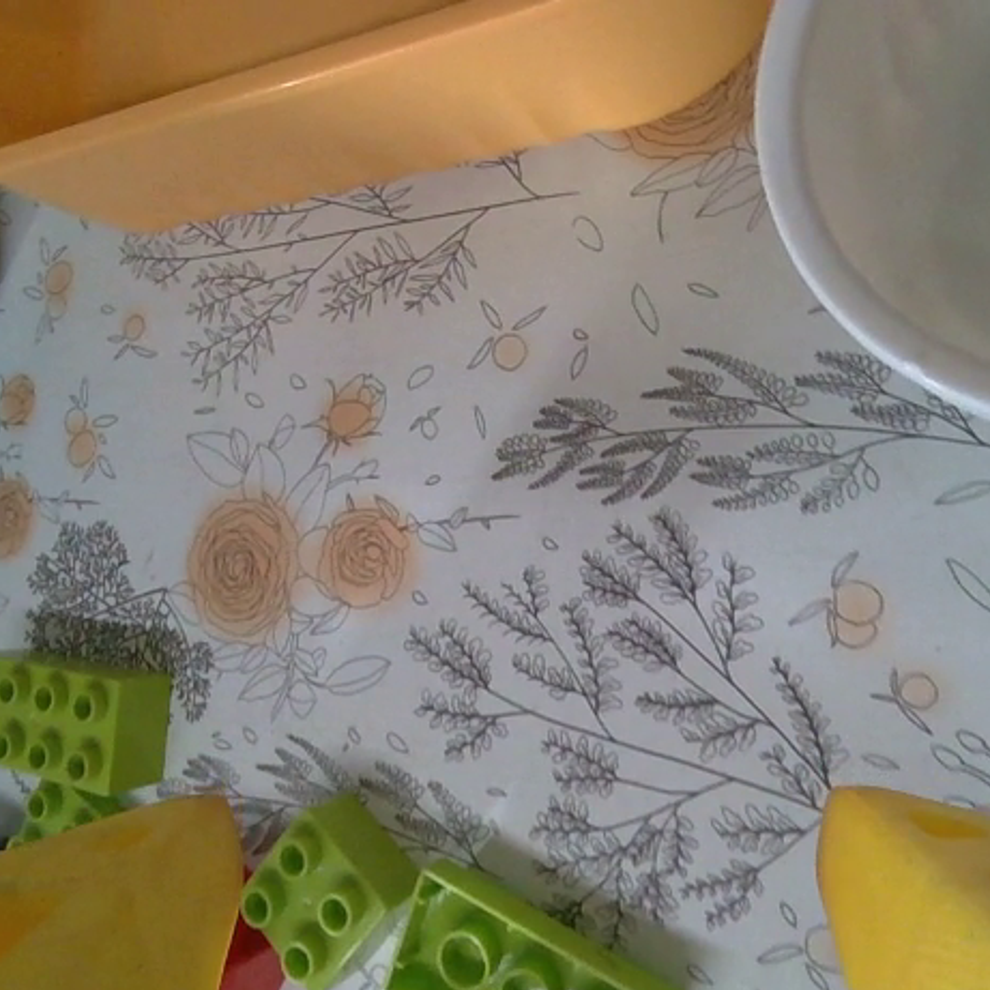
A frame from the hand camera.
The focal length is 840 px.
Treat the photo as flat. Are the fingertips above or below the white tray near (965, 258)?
below
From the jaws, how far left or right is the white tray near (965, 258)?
8.8 cm to the right
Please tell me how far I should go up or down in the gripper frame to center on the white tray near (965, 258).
4.8 cm up
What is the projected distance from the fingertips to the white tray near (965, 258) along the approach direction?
10.1 cm
